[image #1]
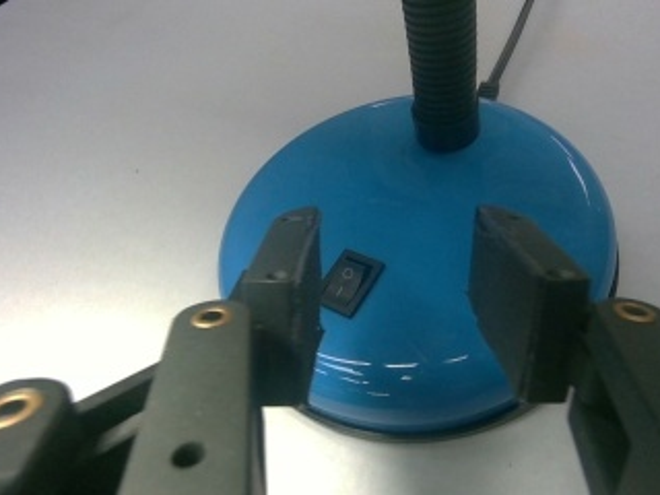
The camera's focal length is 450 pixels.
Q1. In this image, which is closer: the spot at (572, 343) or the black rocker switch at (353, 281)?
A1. Depth-wise, of the spot at (572, 343) and the black rocker switch at (353, 281), the nearer is the spot at (572, 343).

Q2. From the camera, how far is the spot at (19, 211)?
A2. The distance from the camera to the spot at (19, 211) is 245 millimeters.

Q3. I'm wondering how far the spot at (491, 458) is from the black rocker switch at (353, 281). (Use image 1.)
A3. The direct distance between the black rocker switch at (353, 281) and the spot at (491, 458) works out to 63 millimeters.

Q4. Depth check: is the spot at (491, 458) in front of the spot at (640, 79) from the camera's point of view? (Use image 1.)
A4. yes

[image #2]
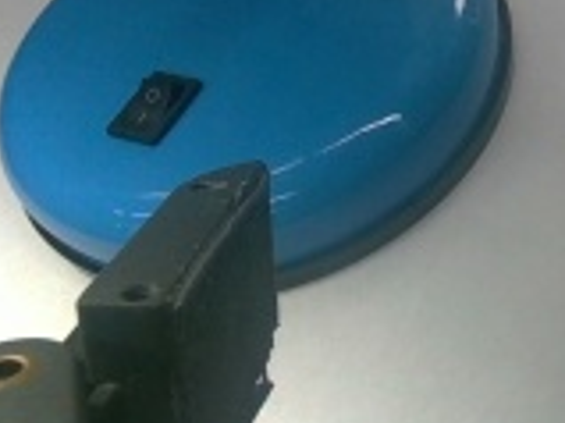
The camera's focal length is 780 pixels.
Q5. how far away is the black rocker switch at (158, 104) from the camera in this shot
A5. The z-distance from the camera to the black rocker switch at (158, 104) is 193 millimeters.

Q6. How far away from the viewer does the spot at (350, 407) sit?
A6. Looking through the camera, the spot at (350, 407) is about 159 millimeters away.

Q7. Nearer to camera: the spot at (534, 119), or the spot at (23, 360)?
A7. In the comparison between the spot at (534, 119) and the spot at (23, 360), the closer to the camera is the spot at (23, 360).

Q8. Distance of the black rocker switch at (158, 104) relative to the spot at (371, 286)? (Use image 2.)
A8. The real-world distance between the spot at (371, 286) and the black rocker switch at (158, 104) is approximately 67 millimeters.

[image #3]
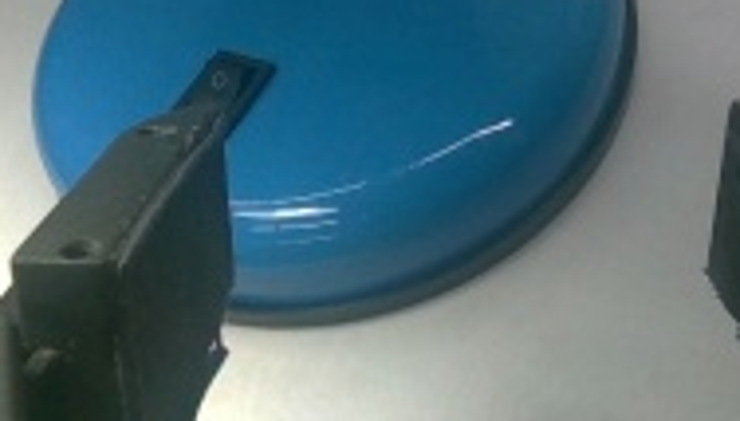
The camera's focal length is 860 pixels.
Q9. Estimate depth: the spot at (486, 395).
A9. The range from the camera to the spot at (486, 395) is 154 millimeters.

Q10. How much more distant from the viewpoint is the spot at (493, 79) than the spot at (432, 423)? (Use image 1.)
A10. The depth gap between the spot at (432, 423) and the farther spot at (493, 79) is 79 millimeters.

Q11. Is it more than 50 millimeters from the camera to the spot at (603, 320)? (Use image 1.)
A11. yes

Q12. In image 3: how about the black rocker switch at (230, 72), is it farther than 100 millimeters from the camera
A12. yes

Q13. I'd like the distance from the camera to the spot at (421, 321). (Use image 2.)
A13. The image puts the spot at (421, 321) at a depth of 164 millimeters.

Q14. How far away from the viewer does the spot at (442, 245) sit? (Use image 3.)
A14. Seen from the camera, the spot at (442, 245) lies at a depth of 160 millimeters.

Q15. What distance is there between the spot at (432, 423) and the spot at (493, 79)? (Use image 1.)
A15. Straight-line distance, the spot at (432, 423) to the spot at (493, 79): 156 millimeters.

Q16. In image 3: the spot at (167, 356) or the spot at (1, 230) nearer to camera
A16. In the depth comparison of the spot at (167, 356) and the spot at (1, 230), the closer one is the spot at (167, 356).

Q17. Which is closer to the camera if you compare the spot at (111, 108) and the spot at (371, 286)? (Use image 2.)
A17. In the comparison between the spot at (111, 108) and the spot at (371, 286), the closer to the camera is the spot at (371, 286).

